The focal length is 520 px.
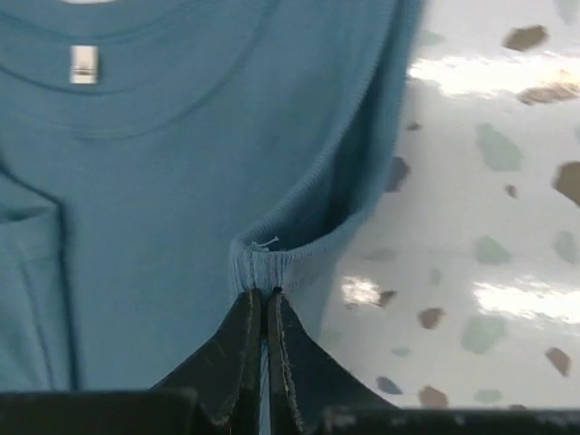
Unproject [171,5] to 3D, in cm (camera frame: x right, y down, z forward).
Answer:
(-5.0, -8.8, 21.9)

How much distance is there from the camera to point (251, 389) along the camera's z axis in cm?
8.0

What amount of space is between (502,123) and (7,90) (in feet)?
0.712

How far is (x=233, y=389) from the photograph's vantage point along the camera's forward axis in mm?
78

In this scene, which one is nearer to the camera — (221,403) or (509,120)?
(221,403)

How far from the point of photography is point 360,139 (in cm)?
21.1

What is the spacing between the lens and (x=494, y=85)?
200 millimetres

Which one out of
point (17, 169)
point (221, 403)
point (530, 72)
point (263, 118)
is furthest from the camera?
point (17, 169)

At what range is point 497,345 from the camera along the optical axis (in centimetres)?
21.9

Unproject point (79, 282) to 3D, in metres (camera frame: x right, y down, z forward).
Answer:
(-0.105, 0.032, 0.254)

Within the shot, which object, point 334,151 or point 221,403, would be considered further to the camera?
point 334,151

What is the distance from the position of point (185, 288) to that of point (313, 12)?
0.435 ft

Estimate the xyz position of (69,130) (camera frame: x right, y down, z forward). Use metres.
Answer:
(-0.102, -0.040, 0.238)

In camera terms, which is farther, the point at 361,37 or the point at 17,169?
the point at 17,169

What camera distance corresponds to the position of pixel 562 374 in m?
0.215

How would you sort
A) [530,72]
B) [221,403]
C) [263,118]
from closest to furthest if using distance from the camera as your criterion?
1. [221,403]
2. [530,72]
3. [263,118]

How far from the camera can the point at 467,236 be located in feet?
0.698

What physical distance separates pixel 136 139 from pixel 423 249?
0.134 m

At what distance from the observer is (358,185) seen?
21.2cm

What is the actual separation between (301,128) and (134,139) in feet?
0.252

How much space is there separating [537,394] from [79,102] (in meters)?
0.237

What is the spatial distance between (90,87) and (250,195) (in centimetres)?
8.8

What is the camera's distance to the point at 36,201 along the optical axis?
0.801 ft
